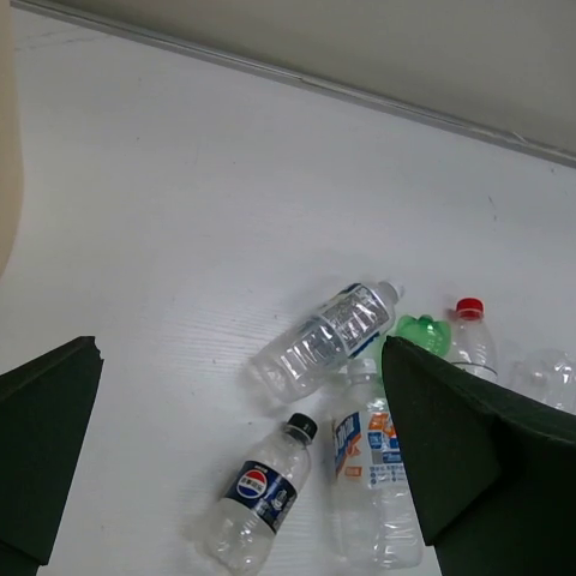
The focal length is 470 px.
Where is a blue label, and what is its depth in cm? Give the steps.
Location: (258, 489)
Edges: (237, 475), (288, 511)
Size in the image = sqrt((288 - 237)**2 + (511 - 475)**2) = 62 px
True size ~ 5.4 cm
Depth = focal length * true size / size in the image = 470 * 5.4 / 62 = 40.9 cm
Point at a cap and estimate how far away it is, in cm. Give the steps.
Location: (304, 423)
Edges: (291, 415), (315, 432)
Size in the image = sqrt((315 - 291)**2 + (432 - 415)**2) = 29 px
True size ~ 2.8 cm
Depth = focal length * true size / size in the image = 470 * 2.8 / 29 = 45.4 cm
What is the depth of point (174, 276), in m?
0.512
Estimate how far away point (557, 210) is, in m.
0.762
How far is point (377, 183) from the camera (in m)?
0.658
